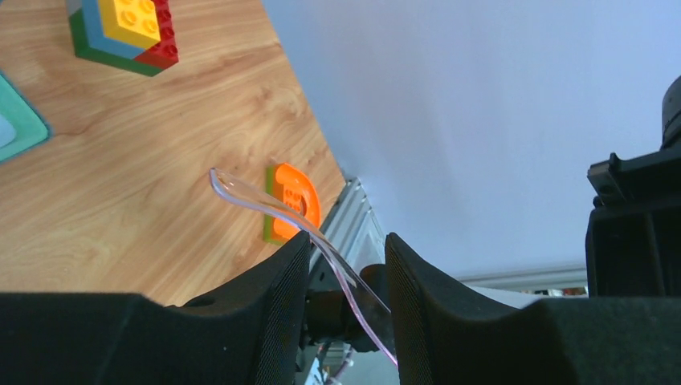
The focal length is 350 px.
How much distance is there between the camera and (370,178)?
67.9 centimetres

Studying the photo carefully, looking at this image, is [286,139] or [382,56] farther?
[382,56]

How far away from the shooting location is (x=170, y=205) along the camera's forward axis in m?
0.311

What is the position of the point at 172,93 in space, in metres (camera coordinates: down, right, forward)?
(-0.101, -0.171, 0.337)

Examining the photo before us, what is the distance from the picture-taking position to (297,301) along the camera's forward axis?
11.1 centimetres

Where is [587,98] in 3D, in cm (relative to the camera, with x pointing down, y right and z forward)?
(-14.2, 35.0, 49.8)

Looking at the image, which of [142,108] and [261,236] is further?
[261,236]

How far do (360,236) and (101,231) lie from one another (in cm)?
44.0

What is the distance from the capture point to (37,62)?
24.2 cm

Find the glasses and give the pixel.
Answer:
(250, 195)

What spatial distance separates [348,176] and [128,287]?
0.473 metres

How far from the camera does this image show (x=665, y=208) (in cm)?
14.1

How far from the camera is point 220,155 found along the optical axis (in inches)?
14.84

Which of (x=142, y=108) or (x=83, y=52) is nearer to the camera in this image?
(x=83, y=52)

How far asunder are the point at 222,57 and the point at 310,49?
20.1cm

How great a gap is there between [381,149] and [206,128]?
0.345m

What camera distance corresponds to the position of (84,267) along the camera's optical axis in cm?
24.1

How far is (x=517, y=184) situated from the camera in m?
0.600
